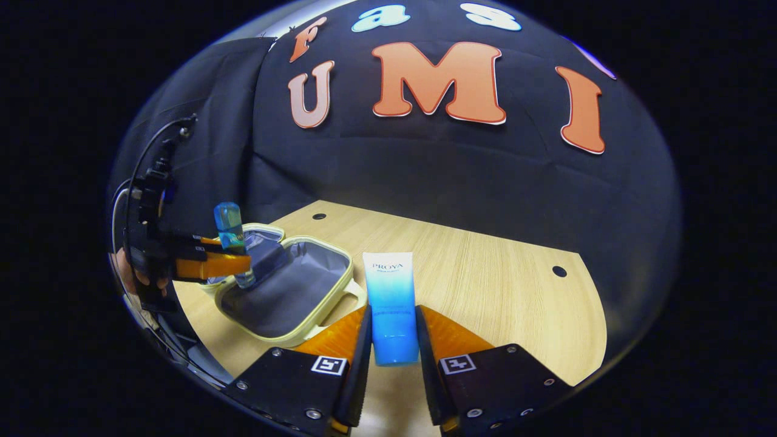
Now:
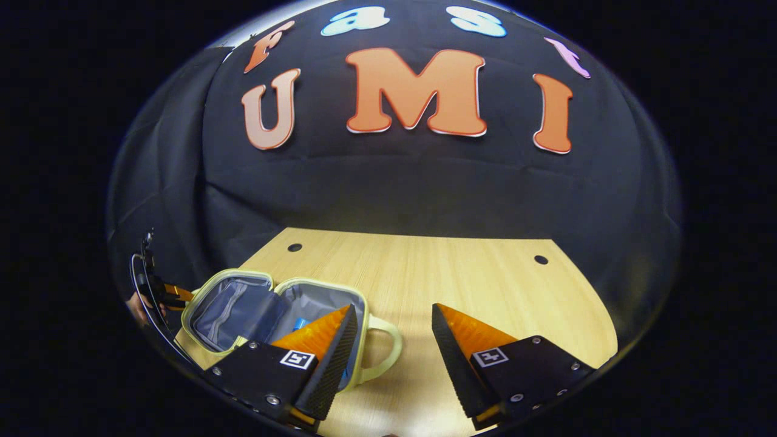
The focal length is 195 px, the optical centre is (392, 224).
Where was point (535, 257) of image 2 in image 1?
[554, 267]
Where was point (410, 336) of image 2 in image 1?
hidden
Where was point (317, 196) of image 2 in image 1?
[347, 174]
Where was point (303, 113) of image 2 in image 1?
[338, 99]
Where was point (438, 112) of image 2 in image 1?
[456, 99]
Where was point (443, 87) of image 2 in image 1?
[460, 76]
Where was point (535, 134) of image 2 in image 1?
[562, 128]
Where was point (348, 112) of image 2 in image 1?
[374, 98]
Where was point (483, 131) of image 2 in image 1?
[503, 119]
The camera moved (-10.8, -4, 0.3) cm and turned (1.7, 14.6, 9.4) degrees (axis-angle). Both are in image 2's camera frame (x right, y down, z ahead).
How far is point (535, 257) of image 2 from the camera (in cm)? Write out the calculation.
Same point in image 1: (554, 267)
Lens distortion: too large to triangulate
Estimated depth: about 51.7 cm
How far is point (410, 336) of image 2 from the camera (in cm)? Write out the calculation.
Same point in image 1: hidden, so can't triangulate
Estimated depth: about 32.8 cm
